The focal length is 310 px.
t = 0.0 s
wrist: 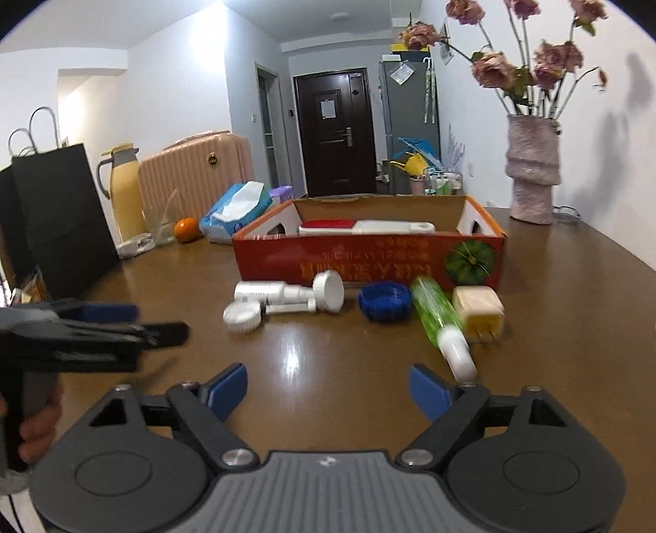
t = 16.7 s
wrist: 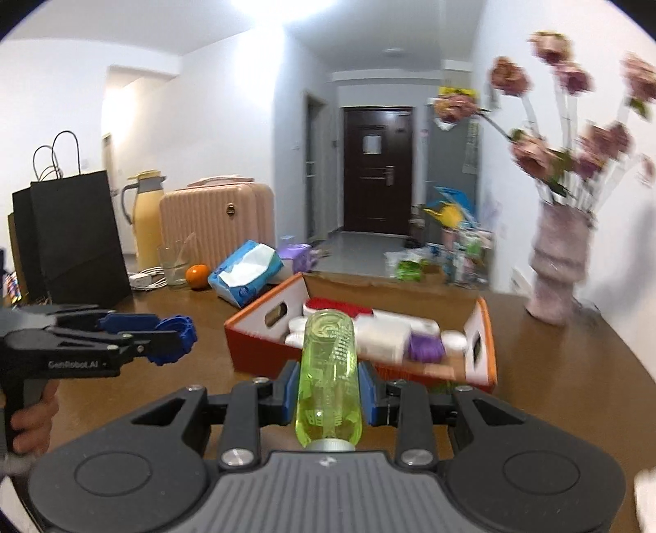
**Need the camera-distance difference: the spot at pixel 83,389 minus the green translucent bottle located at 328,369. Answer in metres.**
0.20

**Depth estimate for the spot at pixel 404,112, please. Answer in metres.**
4.01

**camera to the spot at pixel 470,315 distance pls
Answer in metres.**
0.47

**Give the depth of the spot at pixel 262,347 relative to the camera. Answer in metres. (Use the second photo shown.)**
0.36

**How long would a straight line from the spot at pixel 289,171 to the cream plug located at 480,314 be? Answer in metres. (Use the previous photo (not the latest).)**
4.39

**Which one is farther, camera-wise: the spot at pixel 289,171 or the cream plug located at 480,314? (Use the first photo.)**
spot at pixel 289,171

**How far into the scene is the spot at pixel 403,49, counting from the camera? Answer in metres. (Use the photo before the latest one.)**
2.34

